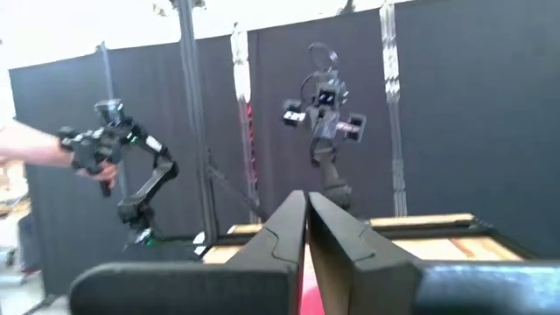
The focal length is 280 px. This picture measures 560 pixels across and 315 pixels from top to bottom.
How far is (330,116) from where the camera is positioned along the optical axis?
2.046 feet

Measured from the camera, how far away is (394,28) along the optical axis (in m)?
1.520

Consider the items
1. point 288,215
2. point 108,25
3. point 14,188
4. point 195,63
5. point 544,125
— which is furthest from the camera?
point 14,188

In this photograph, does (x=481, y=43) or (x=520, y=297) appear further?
(x=481, y=43)

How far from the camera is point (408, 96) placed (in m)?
1.543

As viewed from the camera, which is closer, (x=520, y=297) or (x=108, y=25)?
(x=520, y=297)

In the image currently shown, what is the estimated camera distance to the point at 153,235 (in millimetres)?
905

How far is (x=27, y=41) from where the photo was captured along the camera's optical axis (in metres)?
1.875

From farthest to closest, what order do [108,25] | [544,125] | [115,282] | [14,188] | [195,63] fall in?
[14,188]
[108,25]
[544,125]
[195,63]
[115,282]

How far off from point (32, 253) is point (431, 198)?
9.471 ft

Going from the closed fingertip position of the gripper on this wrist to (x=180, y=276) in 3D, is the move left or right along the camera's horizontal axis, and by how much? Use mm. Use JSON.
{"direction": "left", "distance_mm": 23}

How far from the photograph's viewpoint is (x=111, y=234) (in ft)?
6.199

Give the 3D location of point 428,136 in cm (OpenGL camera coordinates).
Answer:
(80.9, 11.7, -154.2)

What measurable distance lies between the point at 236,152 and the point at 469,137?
1334mm

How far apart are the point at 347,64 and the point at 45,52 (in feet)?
6.442

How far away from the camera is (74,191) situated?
191.4 centimetres

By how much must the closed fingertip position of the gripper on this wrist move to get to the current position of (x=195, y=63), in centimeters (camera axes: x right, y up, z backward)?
(-26.0, 29.8, -72.2)

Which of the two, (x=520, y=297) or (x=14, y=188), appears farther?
(x=14, y=188)

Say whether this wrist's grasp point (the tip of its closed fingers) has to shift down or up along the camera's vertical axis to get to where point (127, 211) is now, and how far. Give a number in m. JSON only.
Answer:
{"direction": "down", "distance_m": 0.146}

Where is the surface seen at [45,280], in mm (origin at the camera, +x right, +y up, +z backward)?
(-1710, -890, -2046)

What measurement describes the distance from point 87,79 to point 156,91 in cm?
48.6

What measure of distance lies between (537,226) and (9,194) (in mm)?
3507

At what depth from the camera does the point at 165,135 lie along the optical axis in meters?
1.750

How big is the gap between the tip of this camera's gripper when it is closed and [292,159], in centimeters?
163.0

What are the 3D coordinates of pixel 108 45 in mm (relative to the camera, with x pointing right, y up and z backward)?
(-1097, 716, -1787)

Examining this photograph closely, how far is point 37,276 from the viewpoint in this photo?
7.274 ft

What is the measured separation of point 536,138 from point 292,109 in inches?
59.05
